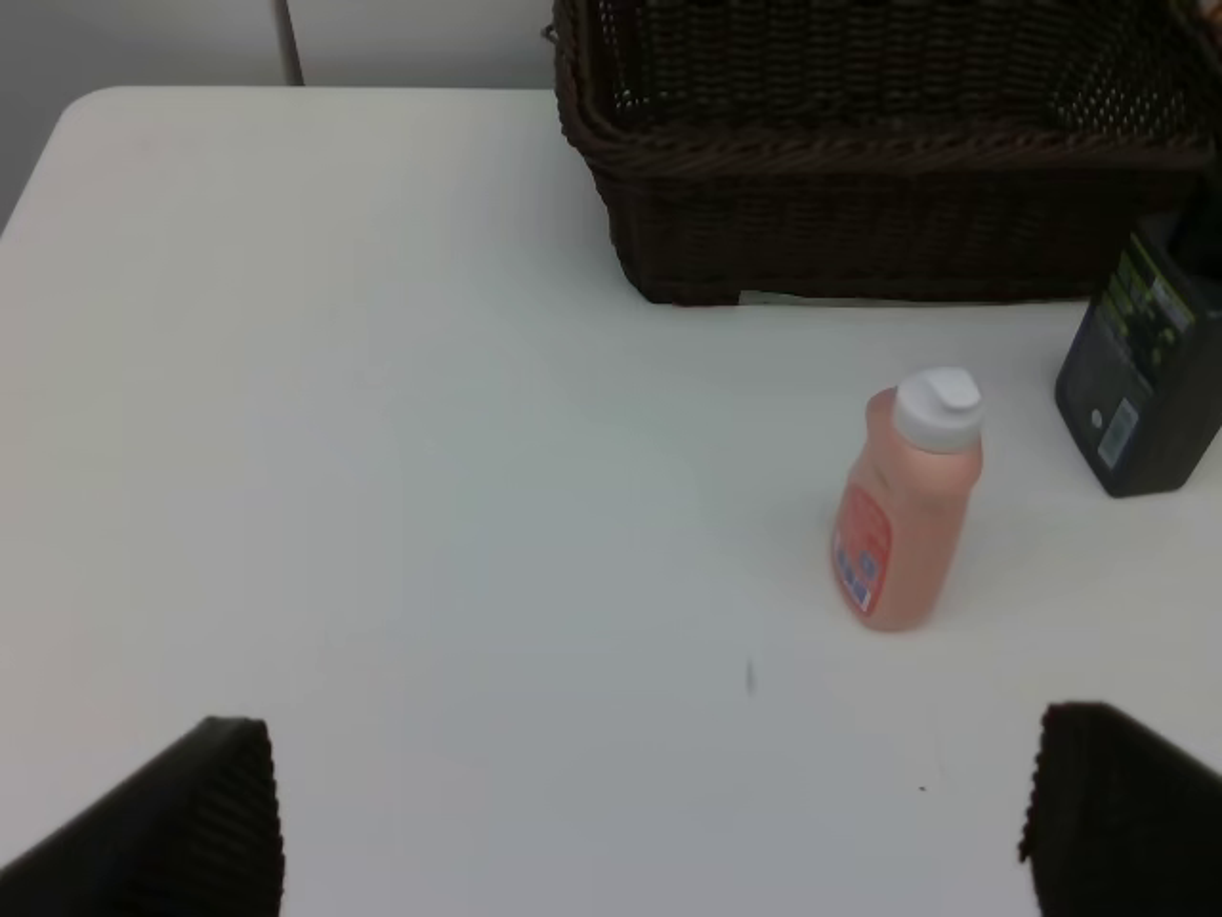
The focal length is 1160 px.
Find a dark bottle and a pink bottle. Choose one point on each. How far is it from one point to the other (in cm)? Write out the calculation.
Dark bottle: at (1140, 365), depth ≈ 45.0 cm
Pink bottle: at (907, 505), depth ≈ 38.9 cm
Gap in the image plane ≈ 11.6 cm
Depth gap = 45.0 - 38.9 = 6.1 cm
Distance = √(gap in the image plane² + depth gap²) = √(11.6² + 6.1²) = 13.1 cm
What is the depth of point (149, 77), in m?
0.710
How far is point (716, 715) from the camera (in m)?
0.417
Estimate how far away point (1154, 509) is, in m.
0.483
